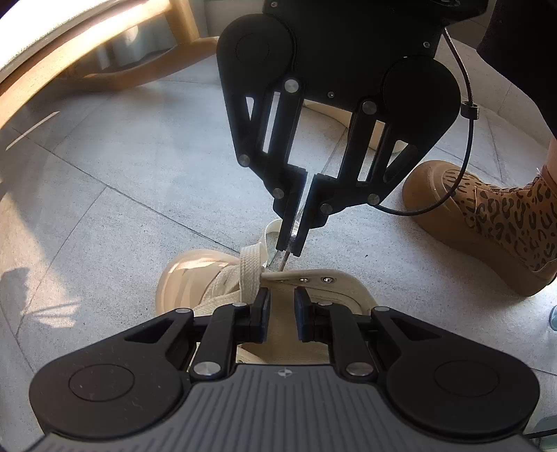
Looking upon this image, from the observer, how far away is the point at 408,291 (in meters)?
0.25

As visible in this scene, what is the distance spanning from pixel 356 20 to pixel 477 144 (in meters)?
0.46

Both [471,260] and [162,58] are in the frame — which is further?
[162,58]

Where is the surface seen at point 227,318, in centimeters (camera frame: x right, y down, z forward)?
(-2.3, 3.5, 10.0)

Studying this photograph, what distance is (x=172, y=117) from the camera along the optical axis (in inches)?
16.27

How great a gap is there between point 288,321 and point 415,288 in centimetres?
15.6

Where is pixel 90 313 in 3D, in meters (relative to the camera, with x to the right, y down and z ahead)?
(-0.229, 0.097, 0.234)

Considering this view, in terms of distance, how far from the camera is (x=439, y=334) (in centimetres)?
6.8

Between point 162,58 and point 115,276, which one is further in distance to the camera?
point 162,58

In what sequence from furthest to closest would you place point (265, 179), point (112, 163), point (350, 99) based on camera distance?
point (112, 163) > point (265, 179) > point (350, 99)

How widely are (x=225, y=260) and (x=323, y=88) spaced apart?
149 millimetres

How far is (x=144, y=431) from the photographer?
0.109ft

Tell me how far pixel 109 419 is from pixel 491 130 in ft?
2.25

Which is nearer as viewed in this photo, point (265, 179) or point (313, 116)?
point (265, 179)

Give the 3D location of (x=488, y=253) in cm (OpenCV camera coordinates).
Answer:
(24.3, 2.7, 23.8)

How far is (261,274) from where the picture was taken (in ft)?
0.56

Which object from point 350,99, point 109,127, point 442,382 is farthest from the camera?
point 109,127

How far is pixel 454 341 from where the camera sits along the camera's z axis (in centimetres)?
6.2

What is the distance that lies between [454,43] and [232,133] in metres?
0.64

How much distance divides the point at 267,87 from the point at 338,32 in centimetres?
4.6

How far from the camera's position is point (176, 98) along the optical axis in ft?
1.47

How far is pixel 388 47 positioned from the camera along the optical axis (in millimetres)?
91

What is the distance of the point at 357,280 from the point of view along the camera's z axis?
16.4cm
